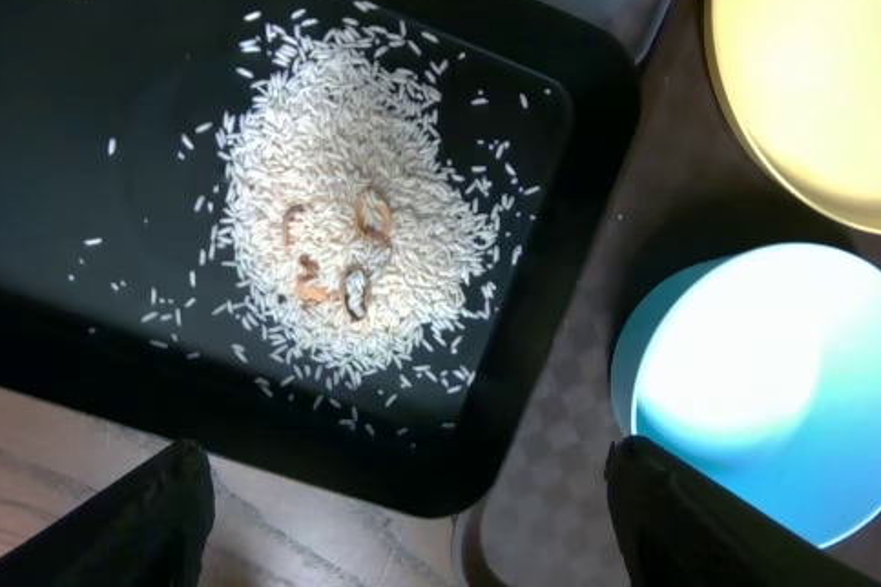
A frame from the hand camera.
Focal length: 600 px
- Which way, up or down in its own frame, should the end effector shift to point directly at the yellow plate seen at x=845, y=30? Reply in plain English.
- In the gripper's own frame, the vertical direction toward the yellow plate seen at x=845, y=30 is up.
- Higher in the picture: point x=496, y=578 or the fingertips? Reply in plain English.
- The fingertips are higher in the picture.
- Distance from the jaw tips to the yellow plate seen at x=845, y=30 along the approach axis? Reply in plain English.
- Only counting the approach direction, the yellow plate seen at x=845, y=30 is forward of the fingertip plane by 197 mm.
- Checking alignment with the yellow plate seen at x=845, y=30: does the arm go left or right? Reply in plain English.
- For alignment with the yellow plate seen at x=845, y=30, the direction of travel is right.
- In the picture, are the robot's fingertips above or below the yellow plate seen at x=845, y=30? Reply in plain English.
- The robot's fingertips appear below the yellow plate seen at x=845, y=30 in the picture.
